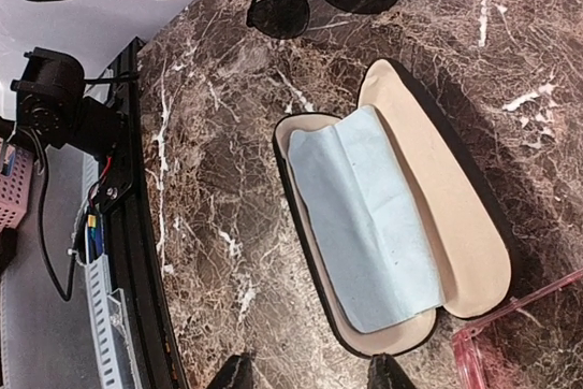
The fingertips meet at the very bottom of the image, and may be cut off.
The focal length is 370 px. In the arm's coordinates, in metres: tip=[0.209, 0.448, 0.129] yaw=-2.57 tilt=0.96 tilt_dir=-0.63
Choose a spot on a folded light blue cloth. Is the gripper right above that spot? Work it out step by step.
Folded light blue cloth: pixel (356, 227)
Where the gripper would land: (406, 352)
Error right in the picture ≈ -0.022 m
Error up in the picture ≈ 0.075 m
Picture right, in the arm's axes = (cos(yaw), sin(yaw)) = (cos(-2.57), sin(-2.57)) = (-0.841, -0.541)
Picture up, in the arm's axes = (-sin(yaw), cos(yaw)) = (0.541, -0.841)
Move = error right × picture right + error up × picture up = -0.022 × (-0.841, -0.541) + 0.075 × (0.541, -0.841) = (0.059, -0.051) m
New position = tip + move = (0.209, 0.448) + (0.059, -0.051) = (0.268, 0.397) m
Distance to move = √(0.059² + (-0.051)²) = 0.078 m
Lined up (within 0.02 m)? 0.078 ≥ 0.02, so no
